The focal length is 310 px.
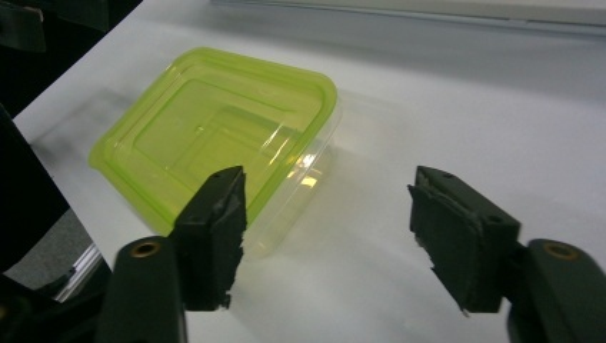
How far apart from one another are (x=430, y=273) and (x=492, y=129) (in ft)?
0.28

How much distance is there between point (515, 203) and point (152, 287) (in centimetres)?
15.4

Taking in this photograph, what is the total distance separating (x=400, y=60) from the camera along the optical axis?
214mm

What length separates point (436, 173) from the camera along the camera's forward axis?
93 mm

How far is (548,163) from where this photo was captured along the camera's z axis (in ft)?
0.48

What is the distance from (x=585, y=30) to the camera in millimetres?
170

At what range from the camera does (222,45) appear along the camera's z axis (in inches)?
12.38

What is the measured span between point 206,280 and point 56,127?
1.299 feet

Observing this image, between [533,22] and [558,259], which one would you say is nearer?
[558,259]

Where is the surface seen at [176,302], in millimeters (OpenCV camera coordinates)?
(-22, 23, 55)

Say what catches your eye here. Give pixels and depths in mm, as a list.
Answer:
- green-lidded container (215, 135): 217 mm

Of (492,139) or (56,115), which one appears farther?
(56,115)

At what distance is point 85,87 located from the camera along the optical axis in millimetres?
386

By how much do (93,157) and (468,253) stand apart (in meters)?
0.22

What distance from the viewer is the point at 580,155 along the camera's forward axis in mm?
144

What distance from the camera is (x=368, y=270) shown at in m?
0.15

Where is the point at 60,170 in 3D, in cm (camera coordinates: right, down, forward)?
(-24.1, 0.0, 30.8)

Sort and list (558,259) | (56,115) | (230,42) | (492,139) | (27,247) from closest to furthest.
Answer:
(558,259), (492,139), (230,42), (56,115), (27,247)
